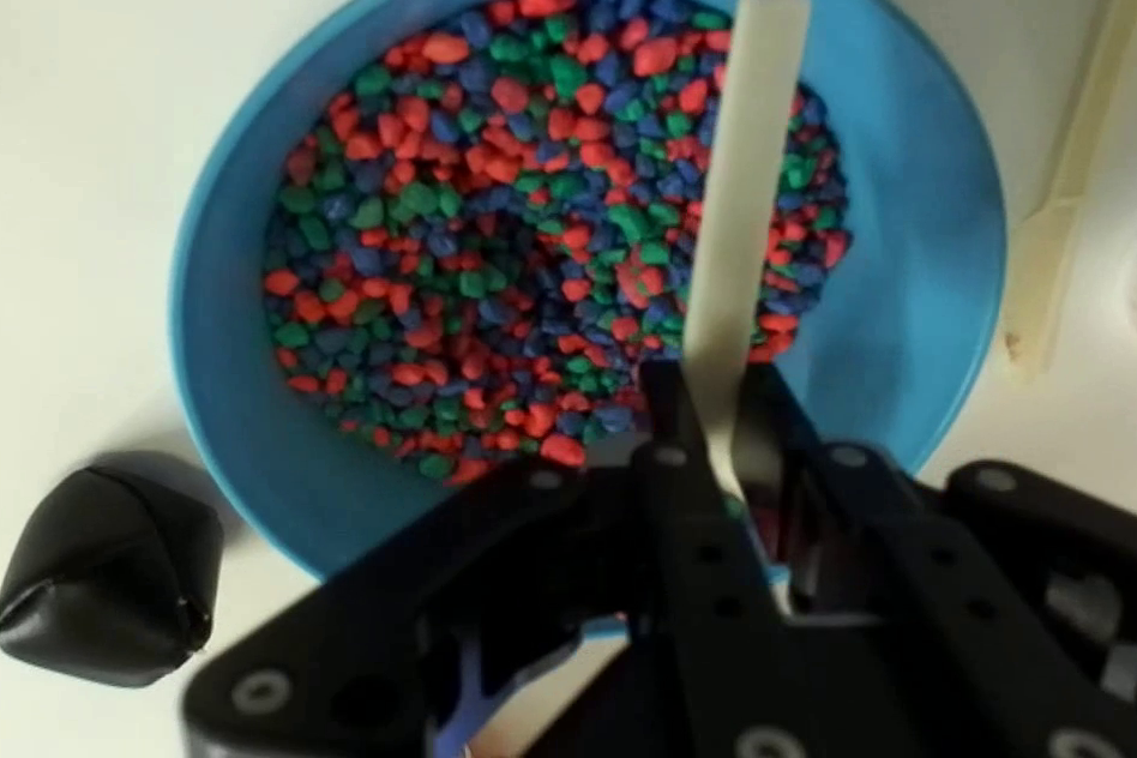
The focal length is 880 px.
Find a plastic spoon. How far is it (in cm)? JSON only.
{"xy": [740, 206], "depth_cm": 14.7}
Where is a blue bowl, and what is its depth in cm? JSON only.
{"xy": [909, 206], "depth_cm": 19.8}
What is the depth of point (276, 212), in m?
0.187
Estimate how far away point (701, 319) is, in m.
0.156
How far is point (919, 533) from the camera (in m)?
0.102
